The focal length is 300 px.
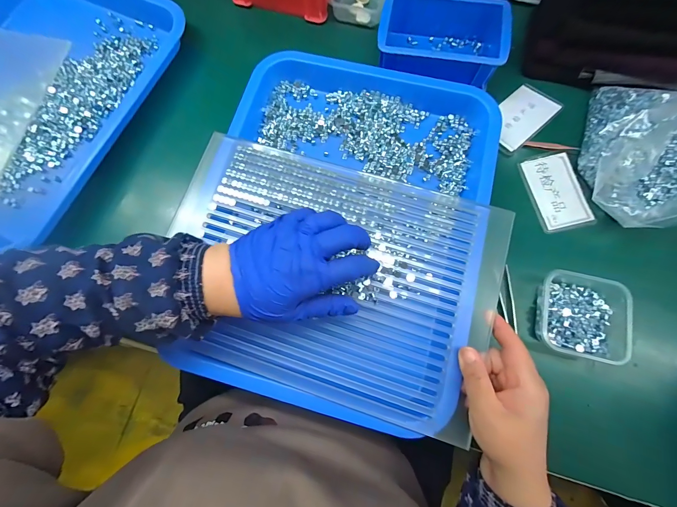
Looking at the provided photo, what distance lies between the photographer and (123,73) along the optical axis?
39.8 cm

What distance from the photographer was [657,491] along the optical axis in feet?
0.909

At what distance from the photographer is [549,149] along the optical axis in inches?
14.10

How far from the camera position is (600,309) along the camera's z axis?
0.303 meters

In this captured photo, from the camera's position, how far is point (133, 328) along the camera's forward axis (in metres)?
0.211

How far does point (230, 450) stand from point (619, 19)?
559 millimetres

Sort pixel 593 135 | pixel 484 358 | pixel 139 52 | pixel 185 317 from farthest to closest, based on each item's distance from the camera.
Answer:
pixel 139 52
pixel 593 135
pixel 484 358
pixel 185 317

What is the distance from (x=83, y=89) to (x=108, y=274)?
0.341 metres

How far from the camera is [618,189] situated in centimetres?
32.7

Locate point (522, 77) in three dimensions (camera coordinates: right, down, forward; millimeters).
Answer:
(242, -232, 389)

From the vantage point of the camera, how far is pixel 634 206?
318 mm

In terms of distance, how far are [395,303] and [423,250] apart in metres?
0.067

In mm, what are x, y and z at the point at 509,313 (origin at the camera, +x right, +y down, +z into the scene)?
(179, 62, 309)

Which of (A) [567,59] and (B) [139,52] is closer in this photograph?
(A) [567,59]

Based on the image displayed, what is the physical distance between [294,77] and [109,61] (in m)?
0.255

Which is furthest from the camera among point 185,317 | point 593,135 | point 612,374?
point 593,135

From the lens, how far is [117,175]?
0.391 meters

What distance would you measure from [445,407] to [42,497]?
290 millimetres

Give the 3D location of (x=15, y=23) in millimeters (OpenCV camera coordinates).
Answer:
(-476, -339, 436)

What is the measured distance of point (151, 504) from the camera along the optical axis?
7.33 inches

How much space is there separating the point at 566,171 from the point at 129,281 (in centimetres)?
45.4

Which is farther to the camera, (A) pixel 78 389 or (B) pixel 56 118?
(A) pixel 78 389

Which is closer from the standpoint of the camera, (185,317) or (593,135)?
(185,317)
